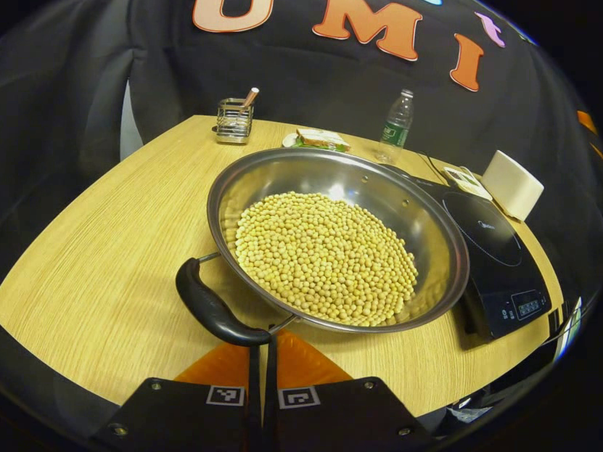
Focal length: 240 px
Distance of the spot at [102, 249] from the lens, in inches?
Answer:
7.3
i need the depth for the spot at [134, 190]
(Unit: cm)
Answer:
26.9
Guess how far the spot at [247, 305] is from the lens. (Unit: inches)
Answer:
7.4
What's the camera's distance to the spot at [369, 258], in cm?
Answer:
25.4
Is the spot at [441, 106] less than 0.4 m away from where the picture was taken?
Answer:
No
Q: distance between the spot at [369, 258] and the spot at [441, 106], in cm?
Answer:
77.9
